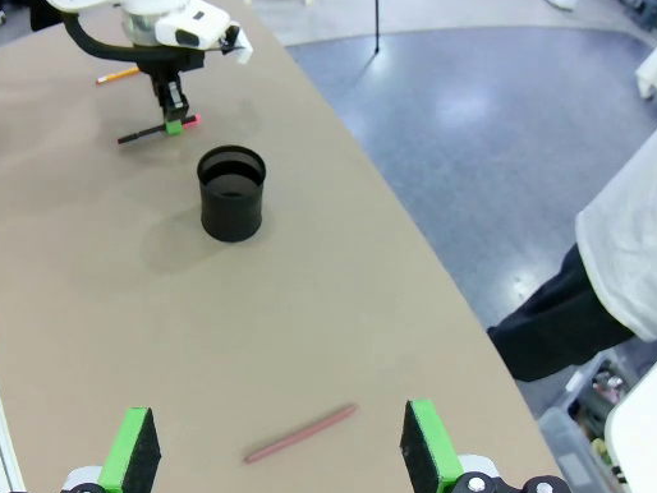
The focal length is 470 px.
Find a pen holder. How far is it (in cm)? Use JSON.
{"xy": [230, 170], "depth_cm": 56.9}
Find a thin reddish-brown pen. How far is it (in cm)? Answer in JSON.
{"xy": [341, 413], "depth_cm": 51.1}
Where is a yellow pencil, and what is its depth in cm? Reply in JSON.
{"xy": [109, 77], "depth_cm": 73.1}
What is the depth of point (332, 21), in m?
2.44
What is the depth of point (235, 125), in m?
0.70
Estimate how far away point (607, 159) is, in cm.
217.3
